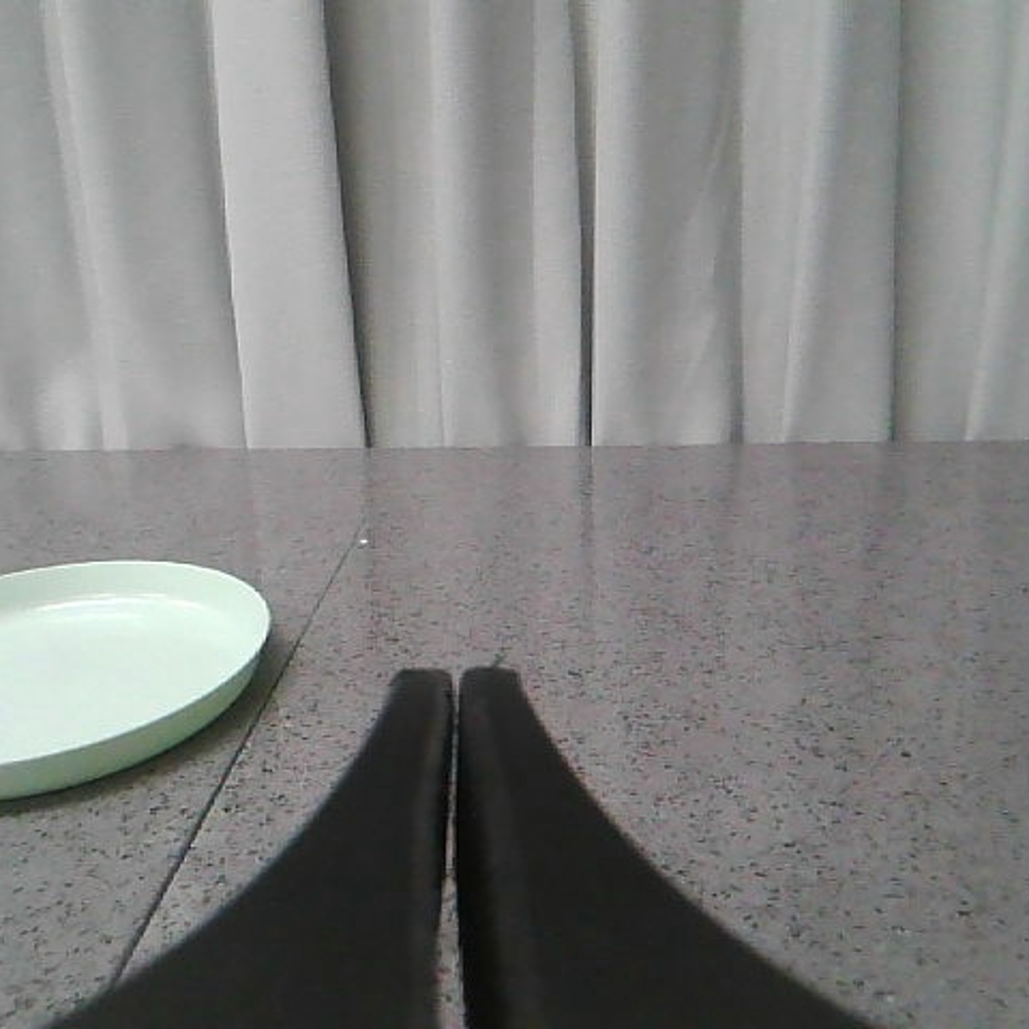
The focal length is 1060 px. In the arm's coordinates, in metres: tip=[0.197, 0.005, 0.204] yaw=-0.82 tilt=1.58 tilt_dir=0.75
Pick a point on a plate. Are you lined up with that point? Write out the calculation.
Plate: at (26, 676)
Going straight down, the gripper lands: below the image
Error right in the image ≈ -0.184 m
Error up in the image ≈ 0.296 m
Image right, in the arm's axes = (cos(yaw), sin(yaw)) = (cos(-0.82), sin(-0.82)) = (0.682, -0.731)
Image up, in the arm's axes = (-sin(yaw), cos(yaw)) = (0.731, 0.682)
Move = error right · image right + error up · image up = -0.184 · (0.682, -0.731) + 0.296 · (0.731, 0.682) = (0.091, 0.336) m
New position = tip + move = (0.197, 0.005) + (0.091, 0.336) = (0.288, 0.341) m
Length of the move = √(0.091² + 0.336²) = 0.348 m
Lined up (within 0.02 m)? 0.348 ≥ 0.02, so no
